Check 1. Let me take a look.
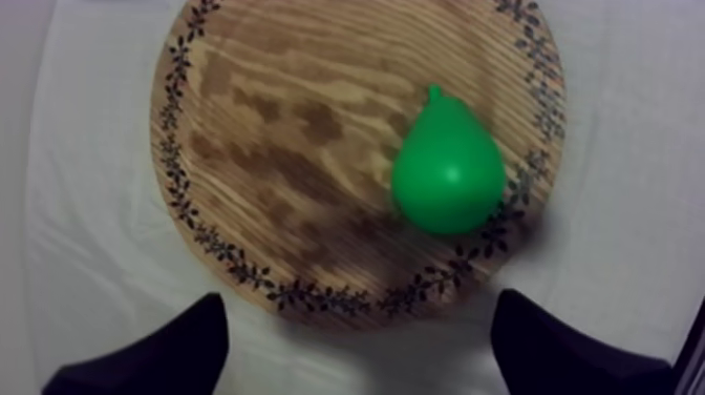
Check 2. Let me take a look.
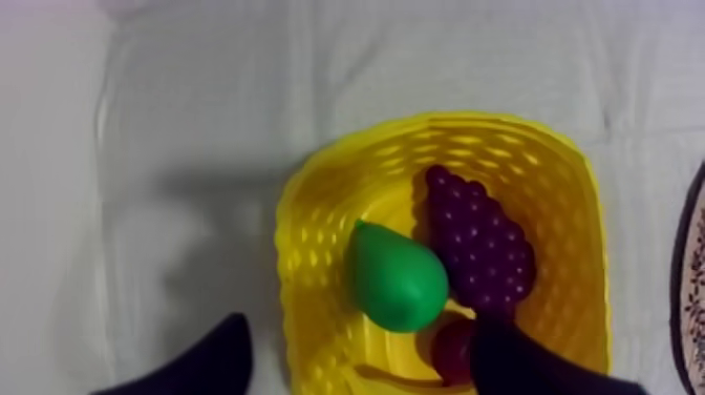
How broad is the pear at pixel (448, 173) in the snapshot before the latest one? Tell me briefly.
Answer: roughly 6.8 cm
